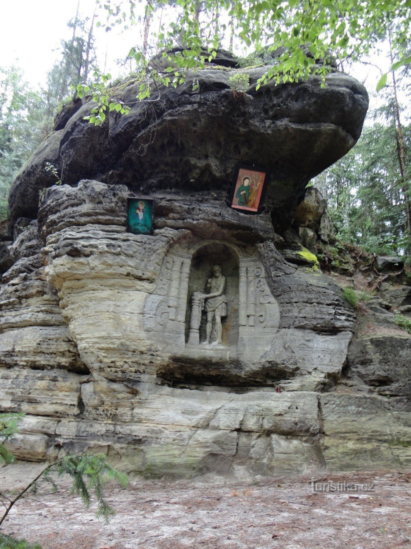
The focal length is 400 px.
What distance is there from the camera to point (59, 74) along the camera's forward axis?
67.5ft

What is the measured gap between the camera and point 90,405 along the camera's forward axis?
8.10m

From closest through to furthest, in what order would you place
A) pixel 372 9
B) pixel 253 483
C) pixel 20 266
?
pixel 372 9, pixel 253 483, pixel 20 266

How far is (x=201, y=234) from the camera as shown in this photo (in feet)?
31.4

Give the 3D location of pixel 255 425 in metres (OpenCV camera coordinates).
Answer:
(0.94, 2.84, 7.43)

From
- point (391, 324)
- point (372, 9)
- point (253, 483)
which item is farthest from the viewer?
point (391, 324)

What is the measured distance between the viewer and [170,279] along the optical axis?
9062 mm

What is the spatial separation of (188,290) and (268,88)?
200 inches

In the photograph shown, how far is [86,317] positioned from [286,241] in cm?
554

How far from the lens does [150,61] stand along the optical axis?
9430 millimetres

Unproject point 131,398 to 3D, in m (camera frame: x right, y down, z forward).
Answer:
(-1.48, 2.47, 7.87)

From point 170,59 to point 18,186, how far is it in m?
6.21

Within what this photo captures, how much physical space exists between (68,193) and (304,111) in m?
5.76

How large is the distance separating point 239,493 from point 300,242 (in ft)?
23.5

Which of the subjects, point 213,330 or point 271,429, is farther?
point 213,330

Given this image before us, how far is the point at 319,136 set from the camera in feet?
30.2

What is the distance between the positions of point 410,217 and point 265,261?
6843 mm

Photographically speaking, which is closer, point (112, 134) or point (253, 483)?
point (253, 483)

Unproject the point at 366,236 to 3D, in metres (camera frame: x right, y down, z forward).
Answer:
(6.35, -1.48, 15.57)

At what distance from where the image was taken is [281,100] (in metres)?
9.12

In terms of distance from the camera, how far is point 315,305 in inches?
345

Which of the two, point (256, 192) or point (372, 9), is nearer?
point (372, 9)

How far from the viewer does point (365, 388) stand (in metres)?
7.91
